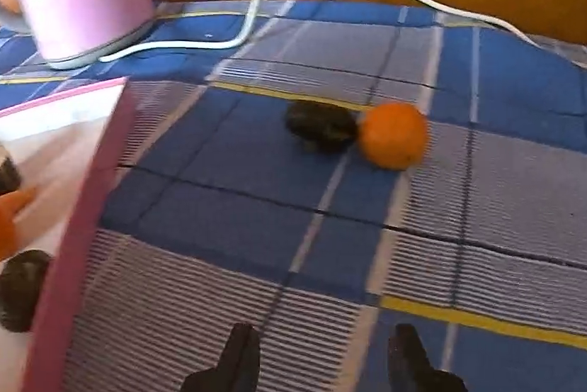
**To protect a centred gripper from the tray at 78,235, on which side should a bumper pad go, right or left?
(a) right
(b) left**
b

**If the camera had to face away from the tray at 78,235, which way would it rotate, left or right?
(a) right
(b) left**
a

